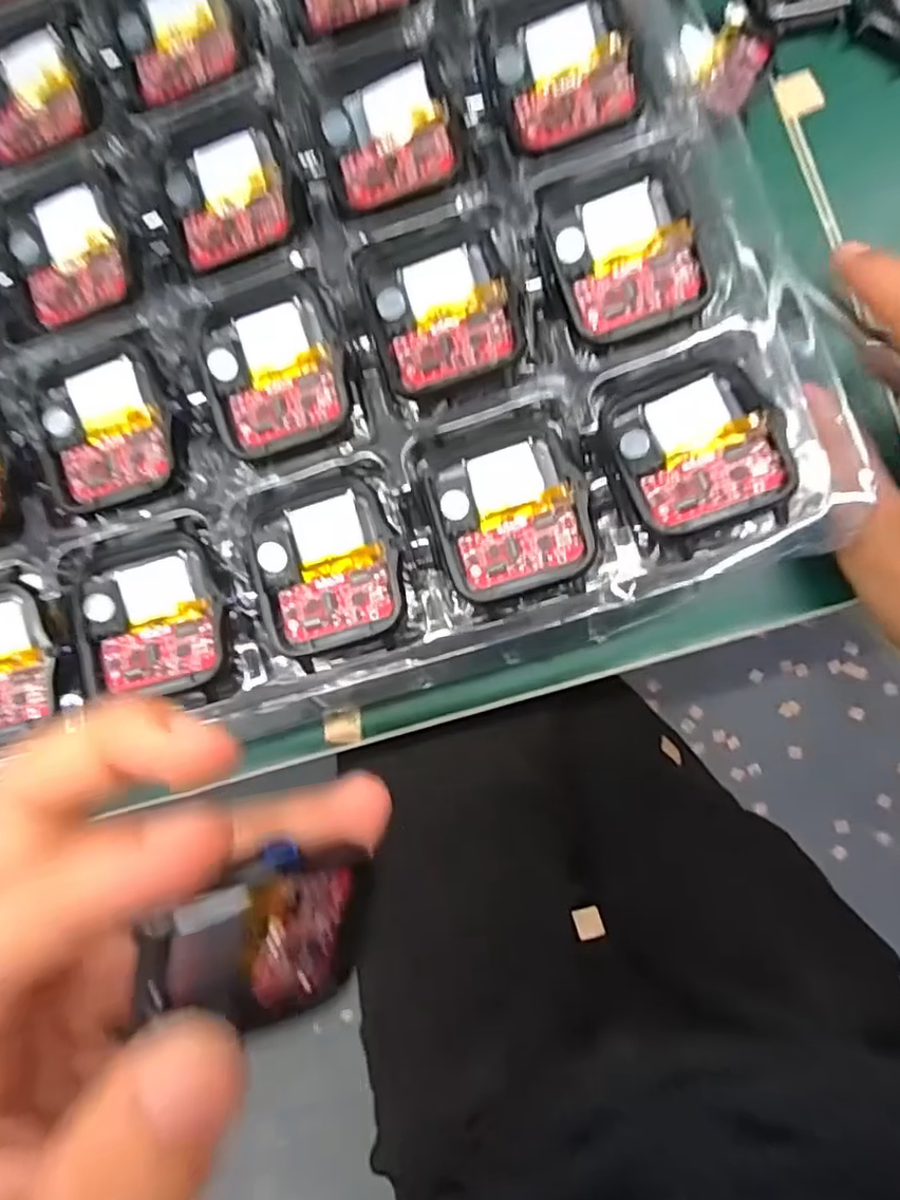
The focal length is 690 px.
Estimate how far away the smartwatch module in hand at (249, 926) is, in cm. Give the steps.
Edges: (136, 935), (357, 935)
True size ≈ 4.0 cm
Apparent size = 357 − 136 = 221 px
Distance = focal length × true size / apparent size = 690 × 4.0 / 221 = 12.5 cm
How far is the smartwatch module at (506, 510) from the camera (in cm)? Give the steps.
Edges: (485, 428), (536, 591)
True size ≈ 4.4 cm
Apparent size = √((536 − 485)² + (591 − 428)²) = 171 px
Distance = focal length × true size / apparent size = 690 × 4.4 / 171 = 17.8 cm
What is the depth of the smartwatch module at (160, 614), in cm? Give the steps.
Edges: (170, 535), (170, 695)
True size ≈ 4.2 cm
Apparent size = 695 − 535 = 160 px
Distance = focal length × true size / apparent size = 690 × 4.2 / 160 = 18.1 cm
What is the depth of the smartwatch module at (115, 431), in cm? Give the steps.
Edges: (88, 364), (133, 501)
True size ≈ 4.0 cm
Apparent size = √((133 − 88)² + (501 − 364)²) = 144 px
Distance = focal length × true size / apparent size = 690 × 4.0 / 144 = 19.2 cm
